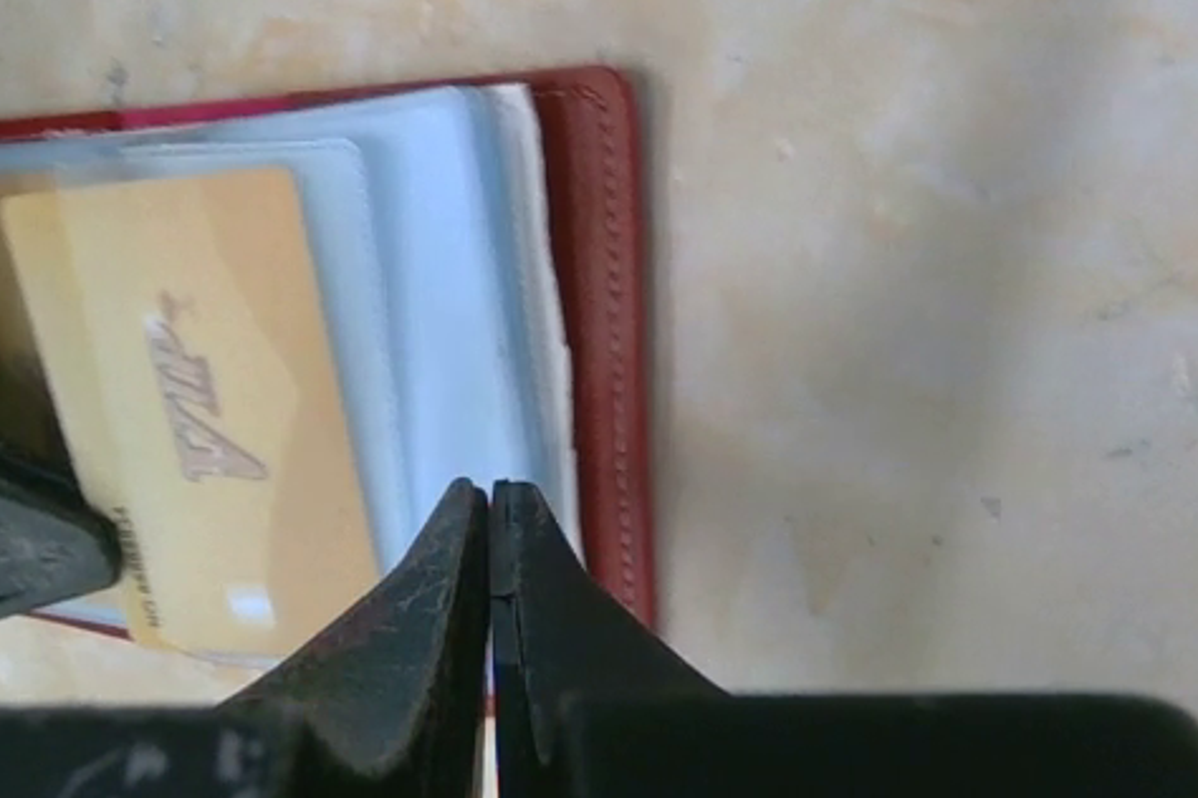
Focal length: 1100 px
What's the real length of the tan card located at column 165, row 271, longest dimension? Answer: Around 8.5 cm, longest side.
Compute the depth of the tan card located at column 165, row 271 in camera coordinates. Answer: 17.3 cm or so.
